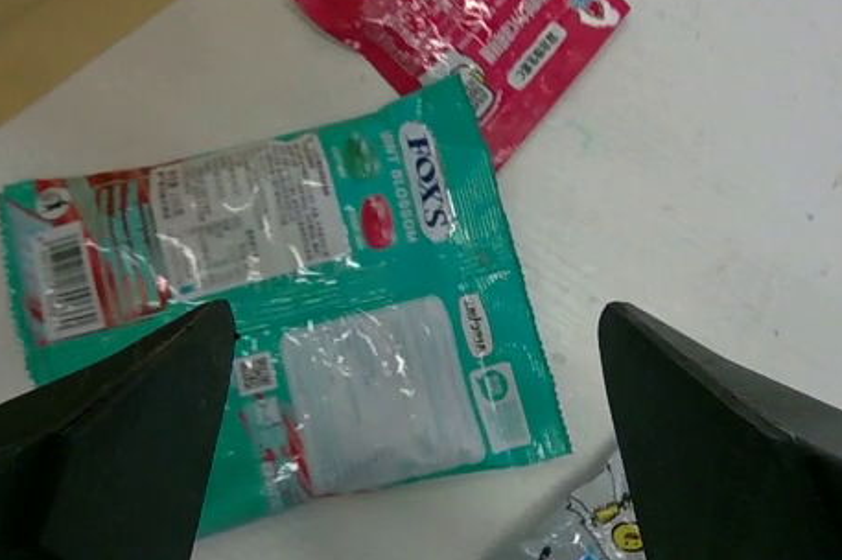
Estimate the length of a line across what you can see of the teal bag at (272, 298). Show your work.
Real span ~ 12.1 cm
Opposite edges: (236, 147), (320, 496)
Span in pixels = sqrt((320 - 236)**2 + (496 - 147)**2) = 359 px
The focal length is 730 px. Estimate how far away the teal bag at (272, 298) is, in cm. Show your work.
Depth = focal length * real span / span in pixels = 730 * 12.1 / 359 = 24.6 cm
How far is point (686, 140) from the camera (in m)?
0.28
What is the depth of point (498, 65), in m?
0.28
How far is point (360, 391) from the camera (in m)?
0.24
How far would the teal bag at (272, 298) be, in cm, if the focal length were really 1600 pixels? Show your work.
Depth = focal length * real span / span in pixels = 1600 * 12.1 / 359 = 53.9 cm
